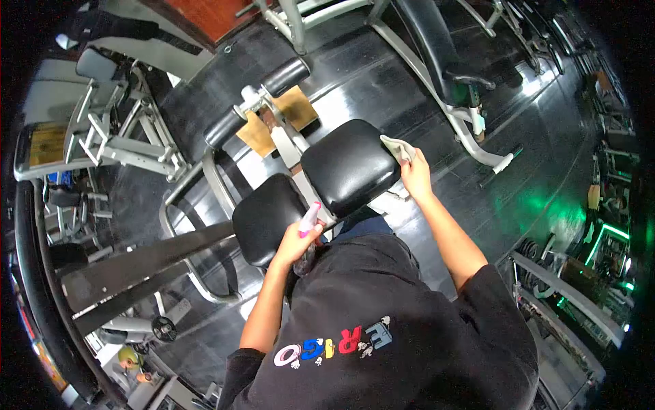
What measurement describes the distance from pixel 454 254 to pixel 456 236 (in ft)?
0.11

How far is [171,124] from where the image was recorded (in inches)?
49.20

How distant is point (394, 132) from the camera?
1.24 m

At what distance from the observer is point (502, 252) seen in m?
1.23

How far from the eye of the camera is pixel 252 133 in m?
1.04

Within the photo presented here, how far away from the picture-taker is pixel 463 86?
80.6 cm

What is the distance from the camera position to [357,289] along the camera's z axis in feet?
0.98

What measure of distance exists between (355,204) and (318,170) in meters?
0.14

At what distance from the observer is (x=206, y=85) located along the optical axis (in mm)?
1244

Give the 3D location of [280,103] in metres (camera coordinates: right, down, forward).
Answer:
(-0.234, -0.578, 0.959)

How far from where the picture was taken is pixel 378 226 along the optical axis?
23.99 inches

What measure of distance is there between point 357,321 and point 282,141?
69.8cm

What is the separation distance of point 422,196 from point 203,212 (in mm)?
1465

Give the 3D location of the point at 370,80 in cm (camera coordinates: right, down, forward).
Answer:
(29.6, -88.6, 115.6)

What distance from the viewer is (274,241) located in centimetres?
57.9

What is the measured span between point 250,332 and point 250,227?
0.33 metres

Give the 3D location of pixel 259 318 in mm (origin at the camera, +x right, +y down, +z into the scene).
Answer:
(-137, 212, 379)

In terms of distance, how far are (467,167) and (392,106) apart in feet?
2.15
